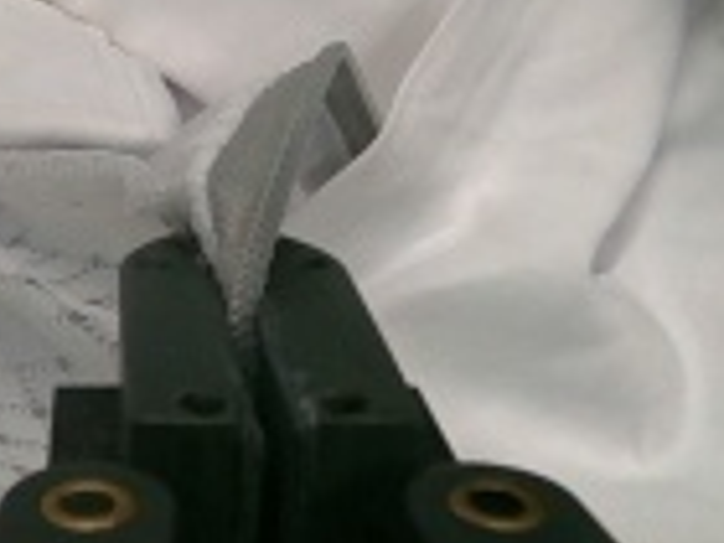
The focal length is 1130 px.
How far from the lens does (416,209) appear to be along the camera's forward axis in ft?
0.470

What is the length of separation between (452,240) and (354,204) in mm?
13

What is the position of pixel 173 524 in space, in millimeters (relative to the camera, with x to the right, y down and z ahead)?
(-12, 16, 68)

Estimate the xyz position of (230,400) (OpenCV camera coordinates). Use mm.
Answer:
(-10, 9, 80)

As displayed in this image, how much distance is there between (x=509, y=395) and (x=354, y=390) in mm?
70

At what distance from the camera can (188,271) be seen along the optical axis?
10.2cm

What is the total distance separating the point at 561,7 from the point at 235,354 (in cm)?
9.9

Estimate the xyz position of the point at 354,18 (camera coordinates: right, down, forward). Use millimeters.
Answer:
(-2, -38, 171)

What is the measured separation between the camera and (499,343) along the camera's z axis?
14.6 cm

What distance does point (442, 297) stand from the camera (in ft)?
0.456

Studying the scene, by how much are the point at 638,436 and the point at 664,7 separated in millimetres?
63

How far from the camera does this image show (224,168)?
0.377ft

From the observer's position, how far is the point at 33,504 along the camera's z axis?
69 millimetres

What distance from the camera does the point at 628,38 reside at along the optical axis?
0.560 feet

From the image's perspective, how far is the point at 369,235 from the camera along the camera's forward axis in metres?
0.138

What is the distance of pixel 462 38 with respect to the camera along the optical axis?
0.513 ft
